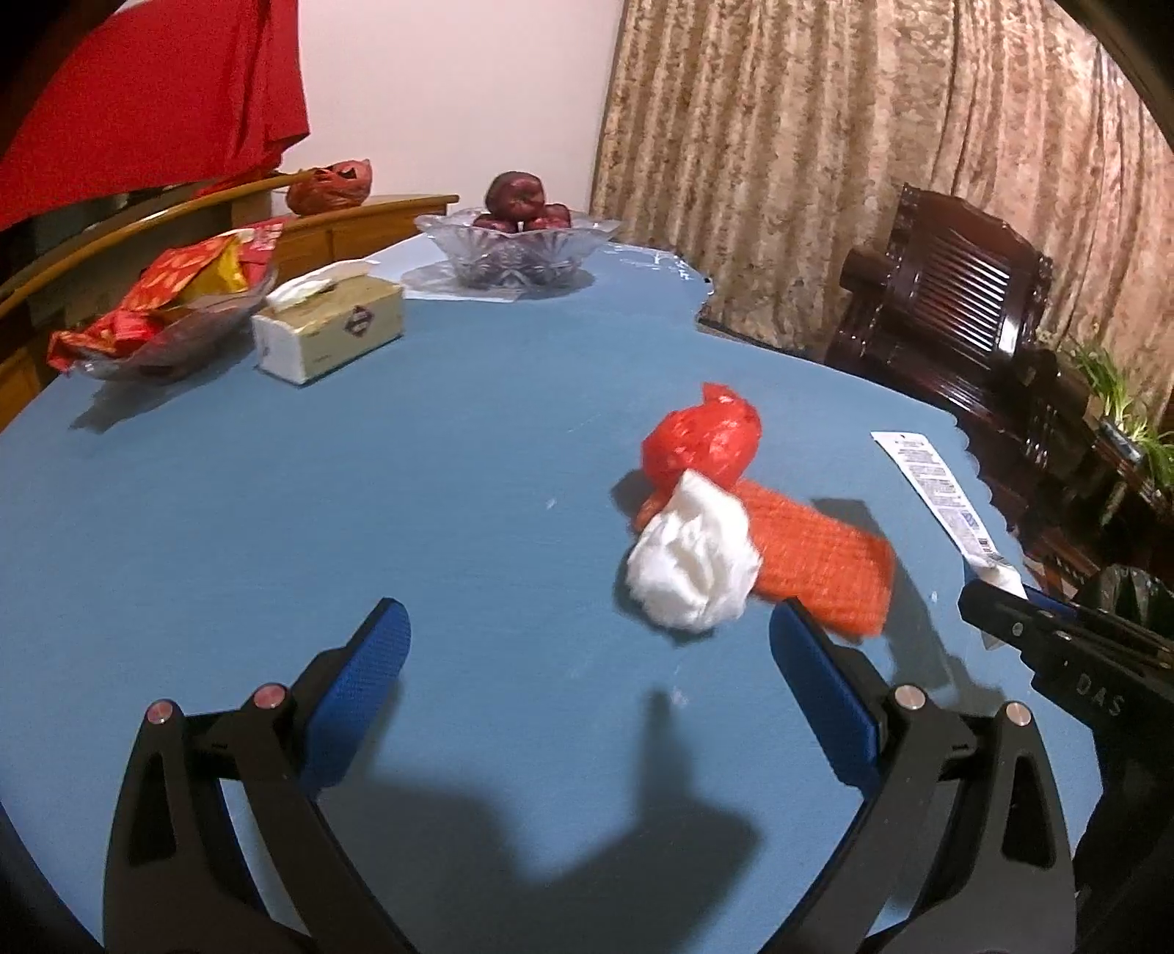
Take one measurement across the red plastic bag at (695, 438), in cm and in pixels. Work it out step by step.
Actual size ≈ 4.3 cm
Edges: (670, 414), (737, 478)
Size in the image = √((737 − 670)² + (478 − 414)²) = 93 px
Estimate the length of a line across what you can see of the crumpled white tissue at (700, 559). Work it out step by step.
Actual size ≈ 5.8 cm
Edges: (659, 624), (738, 500)
Size in the image = √((738 − 659)² + (624 − 500)²) = 147 px
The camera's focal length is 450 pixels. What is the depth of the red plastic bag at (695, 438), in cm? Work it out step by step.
Distance = focal length × actual size ÷ size in the image = 450 × 4.3 ÷ 93 = 20.8 cm
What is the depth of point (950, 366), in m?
1.23
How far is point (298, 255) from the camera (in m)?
0.84
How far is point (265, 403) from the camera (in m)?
0.28
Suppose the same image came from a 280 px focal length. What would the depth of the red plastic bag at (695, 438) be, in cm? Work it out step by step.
Distance = focal length × actual size ÷ size in the image = 280 × 4.3 ÷ 93 = 12.9 cm
